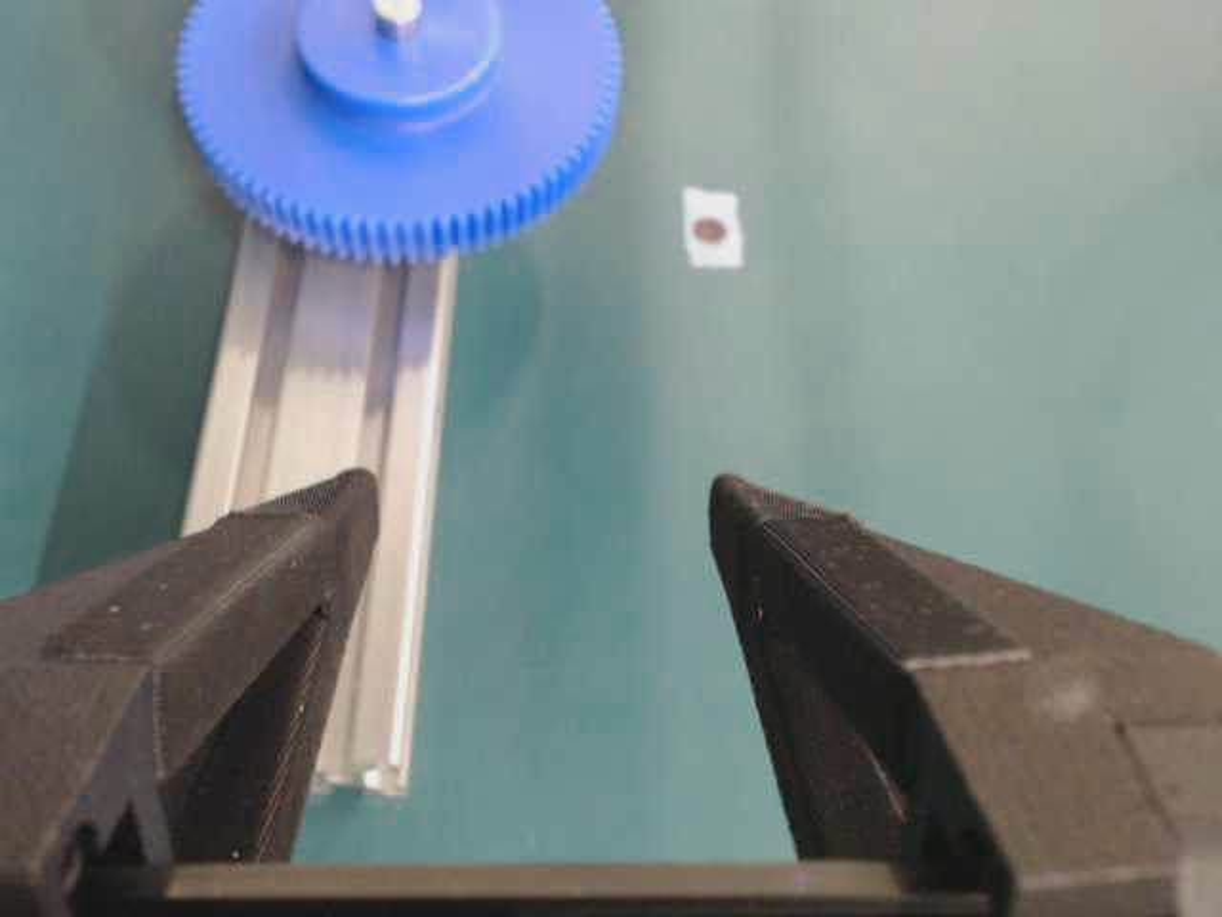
<question>Which is more close to camera, the small gear or the tiny white tag?</question>
<answer>The small gear sits closer.</answer>
<question>Quick one: is the tiny white tag under 5 centimeters wide? (Y/N)</question>
<answer>Y</answer>
<question>How far is the tiny white tag @ (x=711, y=211) away from the small gear @ (x=388, y=132), in cm?</question>
<answer>About 12.4 centimeters apart.</answer>
